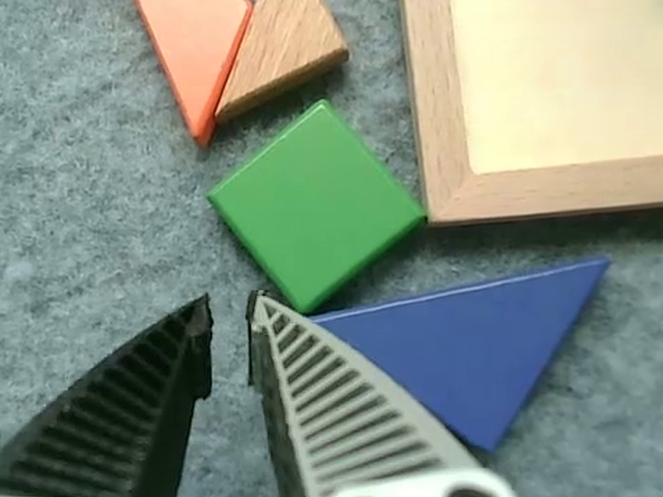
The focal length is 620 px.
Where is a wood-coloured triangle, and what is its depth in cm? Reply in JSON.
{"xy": [283, 29], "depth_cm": 14.6}
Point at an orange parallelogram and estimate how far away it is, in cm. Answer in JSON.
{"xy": [187, 3], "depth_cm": 15.1}
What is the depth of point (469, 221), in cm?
13.6
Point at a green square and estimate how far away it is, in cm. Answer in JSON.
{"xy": [315, 203], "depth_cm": 13.9}
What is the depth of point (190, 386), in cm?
11.3
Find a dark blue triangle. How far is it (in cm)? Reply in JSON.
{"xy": [468, 340], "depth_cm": 12.9}
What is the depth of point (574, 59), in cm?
14.0
